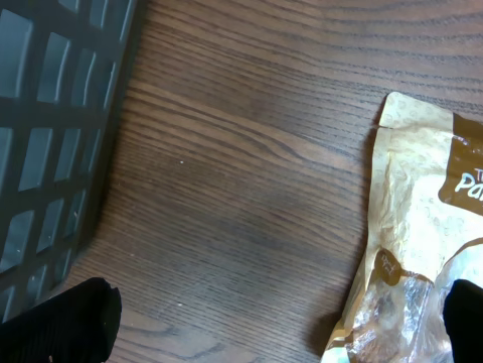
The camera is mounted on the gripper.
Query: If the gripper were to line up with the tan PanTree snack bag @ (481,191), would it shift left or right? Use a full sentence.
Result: In this image, the tan PanTree snack bag @ (481,191) sits on the gripper's right.
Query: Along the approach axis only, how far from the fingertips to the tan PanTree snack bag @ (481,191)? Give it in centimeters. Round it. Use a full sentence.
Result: The axial distance from the jaws to the tan PanTree snack bag @ (481,191) is 10 centimetres.
